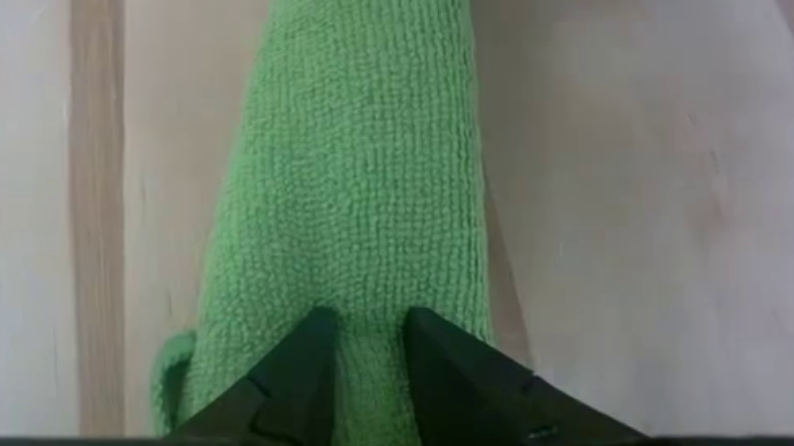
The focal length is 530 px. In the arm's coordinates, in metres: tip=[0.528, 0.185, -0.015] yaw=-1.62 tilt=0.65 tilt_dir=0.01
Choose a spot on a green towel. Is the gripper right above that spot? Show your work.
Green towel: pixel (349, 227)
Where the gripper would land: (370, 328)
Offset right in the picture ≈ -0.004 m
Offset up in the picture ≈ 0.020 m
Picture right, in the arm's axes = (cos(yaw), sin(yaw)) = (cos(-1.62), sin(-1.62)) = (-0.049, -0.999)
Picture up, in the arm's axes = (-sin(yaw), cos(yaw)) = (0.999, -0.049)
Move = offset right * picture right + offset up * picture up = -0.004 * (-0.049, -0.999) + 0.020 * (0.999, -0.049) = (0.020, 0.003) m
New position = tip + move = (0.528, 0.185) + (0.020, 0.003) = (0.548, 0.188) m
Length of the move = sqrt(0.020^2 + 0.003^2) = 0.02022 m
Lined up (within 0.02 m)? 0.02022 >= 0.02, so no
